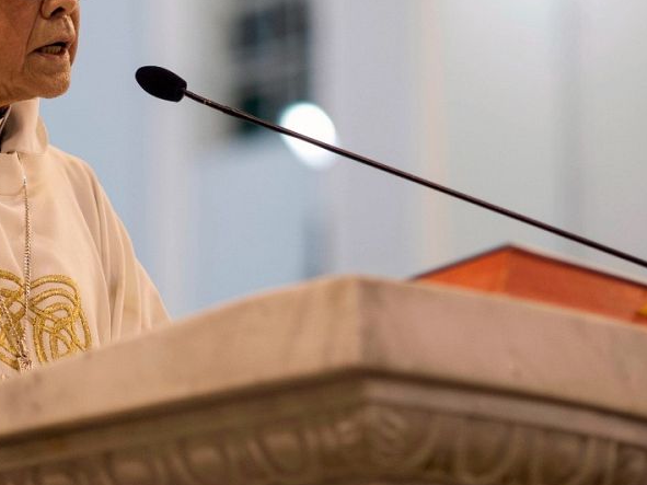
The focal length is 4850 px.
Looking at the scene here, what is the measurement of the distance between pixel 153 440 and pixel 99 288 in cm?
235

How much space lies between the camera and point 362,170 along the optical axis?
20841mm

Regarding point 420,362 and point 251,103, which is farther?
point 251,103

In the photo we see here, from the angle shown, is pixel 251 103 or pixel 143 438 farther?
pixel 251 103

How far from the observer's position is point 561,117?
2146 centimetres

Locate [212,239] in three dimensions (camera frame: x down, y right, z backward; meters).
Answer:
(-0.02, -0.54, -23.72)

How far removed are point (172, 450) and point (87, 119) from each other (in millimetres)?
20438

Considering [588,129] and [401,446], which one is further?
[588,129]

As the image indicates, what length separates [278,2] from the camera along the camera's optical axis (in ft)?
79.9

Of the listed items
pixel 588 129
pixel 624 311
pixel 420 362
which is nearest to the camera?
pixel 420 362

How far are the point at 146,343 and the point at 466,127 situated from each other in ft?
53.6

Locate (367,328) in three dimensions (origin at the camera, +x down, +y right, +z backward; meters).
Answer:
(0.08, 0.04, -4.32)

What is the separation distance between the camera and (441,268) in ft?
18.6

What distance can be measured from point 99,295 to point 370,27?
14.3m

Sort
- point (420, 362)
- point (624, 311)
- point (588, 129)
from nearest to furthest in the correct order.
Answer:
point (420, 362)
point (624, 311)
point (588, 129)

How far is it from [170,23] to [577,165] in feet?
11.6

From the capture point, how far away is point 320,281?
438 centimetres

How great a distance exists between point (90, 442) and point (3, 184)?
2045 mm

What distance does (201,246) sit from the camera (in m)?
23.7

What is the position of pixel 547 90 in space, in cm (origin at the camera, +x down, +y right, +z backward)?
(-68, 100, -2156)

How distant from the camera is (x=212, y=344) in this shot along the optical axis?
452cm

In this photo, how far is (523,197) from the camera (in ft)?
68.8

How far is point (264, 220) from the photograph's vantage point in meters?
23.3
